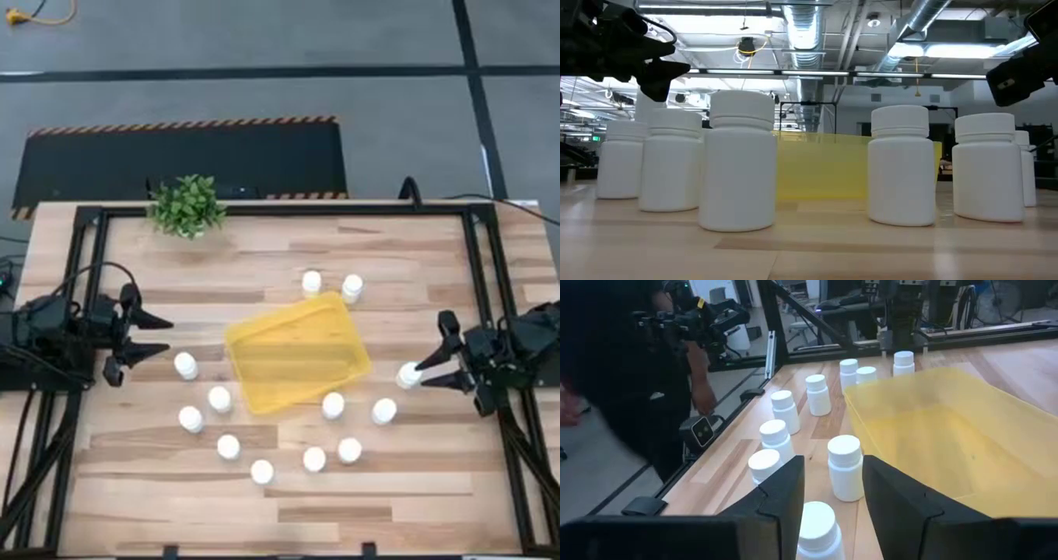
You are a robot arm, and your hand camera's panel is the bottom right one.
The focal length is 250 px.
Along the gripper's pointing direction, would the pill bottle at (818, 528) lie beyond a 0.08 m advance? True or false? false
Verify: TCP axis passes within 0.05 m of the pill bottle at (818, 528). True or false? false
